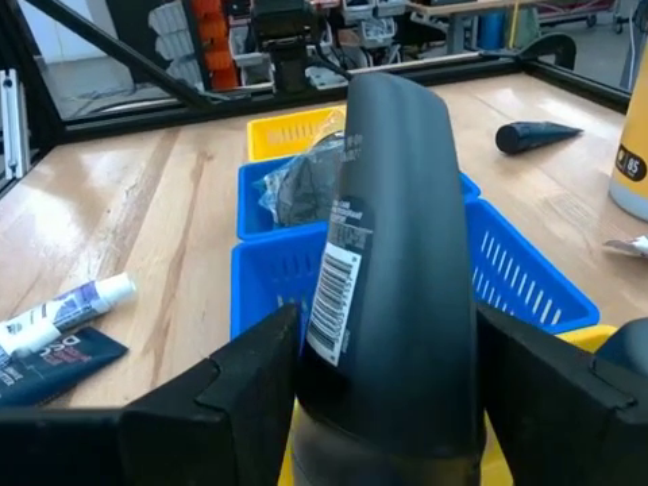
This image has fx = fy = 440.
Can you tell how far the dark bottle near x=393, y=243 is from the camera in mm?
The camera is 86 millimetres from the dark bottle near x=393, y=243.
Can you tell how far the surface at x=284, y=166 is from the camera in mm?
The camera is 317 millimetres from the surface at x=284, y=166.
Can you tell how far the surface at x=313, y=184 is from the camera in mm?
The camera is 302 millimetres from the surface at x=313, y=184.
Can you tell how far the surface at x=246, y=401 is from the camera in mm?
The camera is 65 millimetres from the surface at x=246, y=401.
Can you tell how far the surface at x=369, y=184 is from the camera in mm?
The camera is 90 millimetres from the surface at x=369, y=184.
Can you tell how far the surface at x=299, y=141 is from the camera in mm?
The camera is 454 millimetres from the surface at x=299, y=141.
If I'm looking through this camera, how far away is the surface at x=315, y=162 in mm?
Looks like 307 millimetres.
